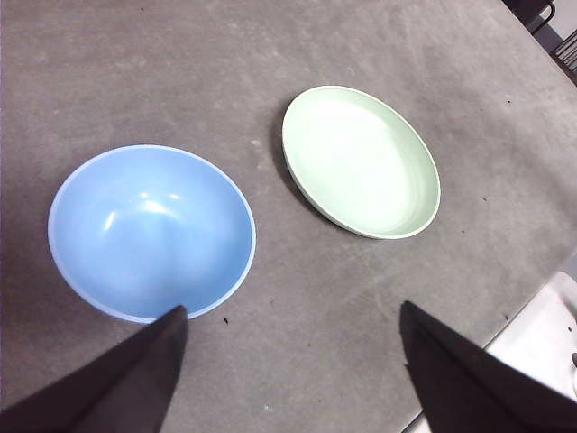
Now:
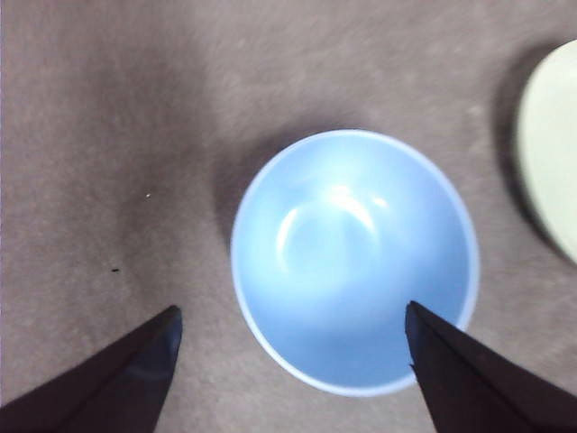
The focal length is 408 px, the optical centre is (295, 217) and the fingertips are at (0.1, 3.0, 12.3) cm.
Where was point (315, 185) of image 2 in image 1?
[127, 193]
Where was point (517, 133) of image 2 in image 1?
[284, 151]
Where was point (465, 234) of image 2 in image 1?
[247, 214]
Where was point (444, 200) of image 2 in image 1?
[230, 194]
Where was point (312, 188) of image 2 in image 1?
[125, 196]
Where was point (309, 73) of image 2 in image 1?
[117, 128]
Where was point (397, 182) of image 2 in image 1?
[194, 184]
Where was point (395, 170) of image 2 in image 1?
[190, 175]
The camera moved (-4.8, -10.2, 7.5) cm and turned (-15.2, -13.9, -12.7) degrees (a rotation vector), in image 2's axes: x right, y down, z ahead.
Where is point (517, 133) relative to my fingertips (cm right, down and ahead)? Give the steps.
In image 1: (284, 151)
Lens distortion: small
Corrected for the turn = (284, 151) rotated by (15.2, 13.9, 12.7) degrees = (417, 39)
Shift in x = 417 - 517 = -100 px
Pixels from centre = 417 - 295 = 122 px
Depth = (focal length * move right - pixels from centre * move ahead) / shift = (408 * (-4.8) - 122 * 7.5) / (-100) = (-1958.4 - 915) / (-100) = -2873.4 / (-100) = 28.7 cm
Right of the camera = (x - centre x) * depth / focal length = (517 - 295) * 28.7 / 408 = 15.6 cm
Down from the camera = (y - centre y) * depth / focal length = (133 - 217) * 28.7 / 408 = -5.9 cm
Offset = (right, down, depth) - fingertips = (15.6, -5.9, 28.7) - (0.1, 3.0, 12.3) = (15.5, -8.9, 16.4) cm
Would closing now pinch that exact spot? no
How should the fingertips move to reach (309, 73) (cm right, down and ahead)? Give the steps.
In image 1: (117, 128)
Lens distortion: small
Corrected for the turn = (117, 128) rotated by (15.2, 13.9, 12.7) degrees = (249, -13)
Shift in y = -13 - 73 = -86 px
Pixels from centre = -13 - 217 = -230 px
Depth = (focal length * move down - pixels from centre * move ahead) / shift = (408 * (-10.2) - (-230) * 7.5) / (-86) = (-4161.6 - (-1725)) / (-86) = -2436.6 / (-86) = 28.3 cm
Right of the camera = (x - centre x) * depth / focal length = (309 - 295) * 28.3 / 408 = 1.0 cm
Down from the camera = (y - centre y) * depth / focal length = (73 - 217) * 28.3 / 408 = -10.0 cm
Offset = (right, down, depth) - fingertips = (1.0, -10.0, 28.3) - (0.1, 3.0, 12.3) = (0.9, -13.0, 16.0) cm
Would closing now pinch that exact spot? no
